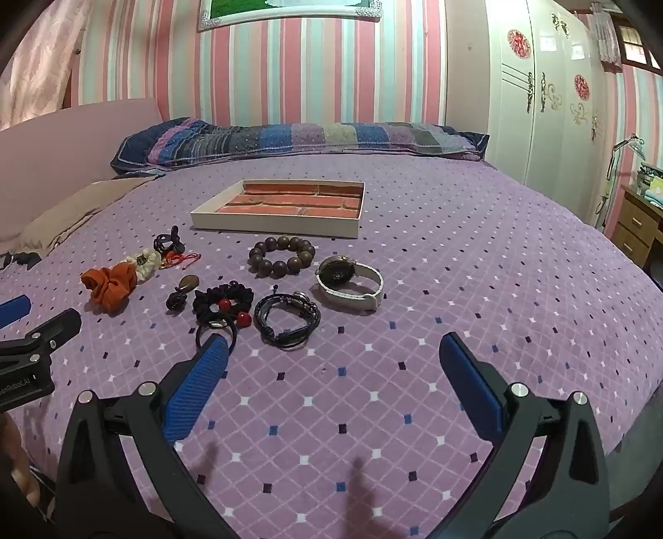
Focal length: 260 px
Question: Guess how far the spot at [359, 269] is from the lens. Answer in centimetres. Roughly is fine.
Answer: Roughly 30cm.

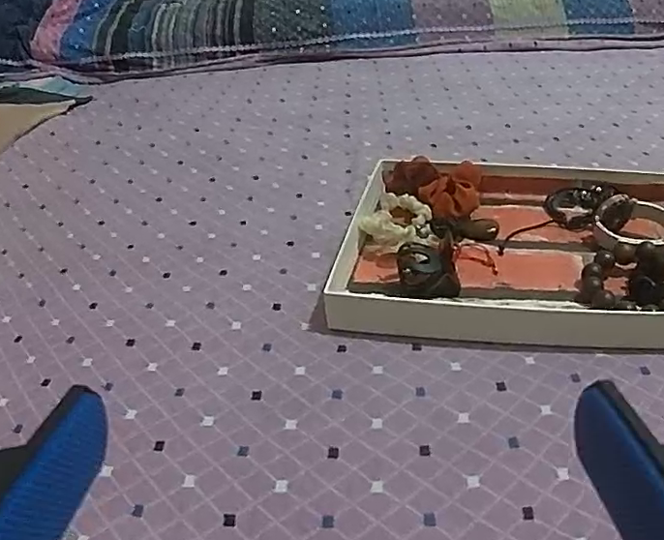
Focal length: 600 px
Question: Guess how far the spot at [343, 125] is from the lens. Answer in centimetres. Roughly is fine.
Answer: Roughly 81cm.

